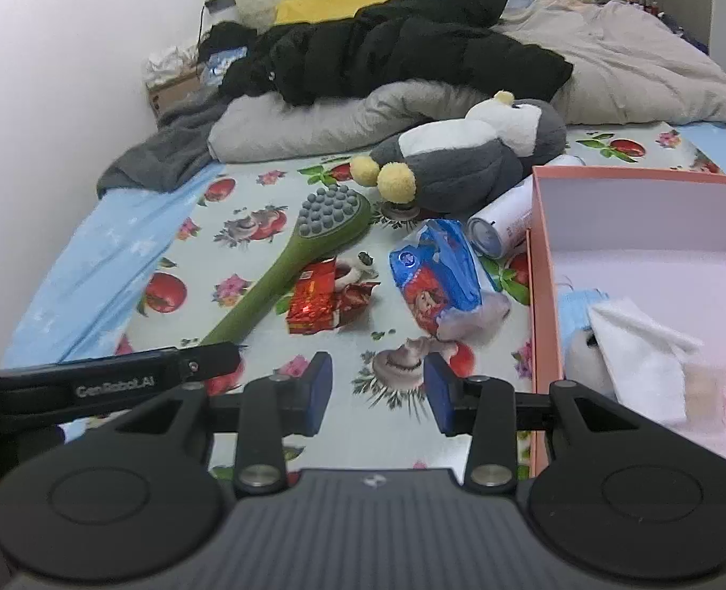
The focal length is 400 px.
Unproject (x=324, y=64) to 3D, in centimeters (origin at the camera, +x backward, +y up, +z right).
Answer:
(-67.4, 44.5, -7.7)

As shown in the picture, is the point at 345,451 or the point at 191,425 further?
the point at 345,451

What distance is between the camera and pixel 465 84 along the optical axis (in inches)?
23.16

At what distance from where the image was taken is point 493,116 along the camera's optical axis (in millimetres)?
487

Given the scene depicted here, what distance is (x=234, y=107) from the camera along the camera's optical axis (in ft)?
2.746

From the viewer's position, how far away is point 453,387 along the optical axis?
0.106m

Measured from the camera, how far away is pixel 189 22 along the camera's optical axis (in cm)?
155.7

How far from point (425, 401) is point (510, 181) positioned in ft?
1.010

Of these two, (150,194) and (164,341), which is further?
(150,194)

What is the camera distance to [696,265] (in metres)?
0.361

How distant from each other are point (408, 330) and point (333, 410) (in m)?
0.117

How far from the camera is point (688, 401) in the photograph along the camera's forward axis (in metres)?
0.268

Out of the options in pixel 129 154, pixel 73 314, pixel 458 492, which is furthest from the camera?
pixel 129 154

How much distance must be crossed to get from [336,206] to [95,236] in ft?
1.989

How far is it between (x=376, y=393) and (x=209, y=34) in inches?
76.77

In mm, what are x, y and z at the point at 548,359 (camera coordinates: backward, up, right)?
(-268, -50, 137)

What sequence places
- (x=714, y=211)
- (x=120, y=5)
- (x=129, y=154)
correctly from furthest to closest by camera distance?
(x=120, y=5) > (x=129, y=154) > (x=714, y=211)

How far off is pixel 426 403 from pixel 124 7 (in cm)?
202.7

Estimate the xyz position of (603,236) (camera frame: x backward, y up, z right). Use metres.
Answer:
(-0.405, 0.066, 0.287)

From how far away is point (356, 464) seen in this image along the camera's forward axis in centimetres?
33.6

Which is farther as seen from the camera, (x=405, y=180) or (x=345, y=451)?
(x=405, y=180)

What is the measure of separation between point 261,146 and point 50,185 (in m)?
1.108

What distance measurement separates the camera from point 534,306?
0.371 metres
